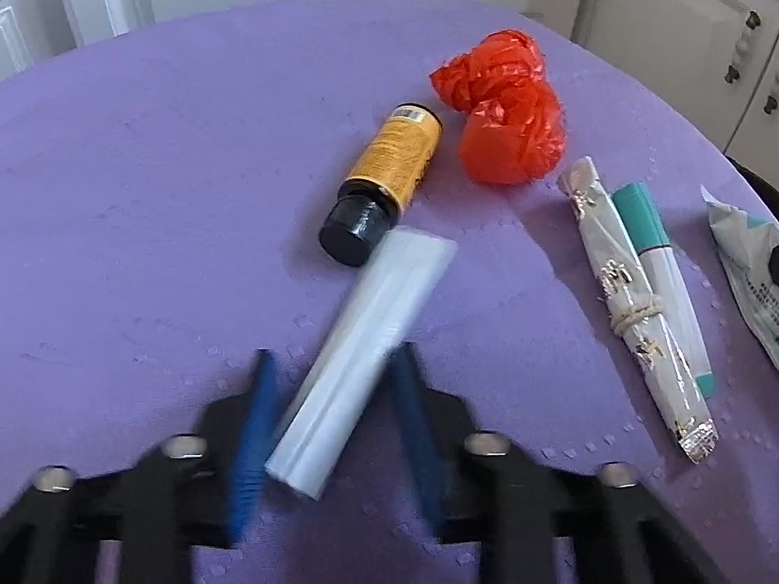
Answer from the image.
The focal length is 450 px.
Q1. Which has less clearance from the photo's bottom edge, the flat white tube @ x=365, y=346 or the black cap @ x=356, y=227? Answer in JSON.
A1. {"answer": "the flat white tube"}

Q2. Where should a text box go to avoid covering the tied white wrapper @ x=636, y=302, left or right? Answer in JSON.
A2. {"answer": "left"}

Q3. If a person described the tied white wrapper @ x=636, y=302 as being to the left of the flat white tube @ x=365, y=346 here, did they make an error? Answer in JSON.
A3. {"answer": "yes"}

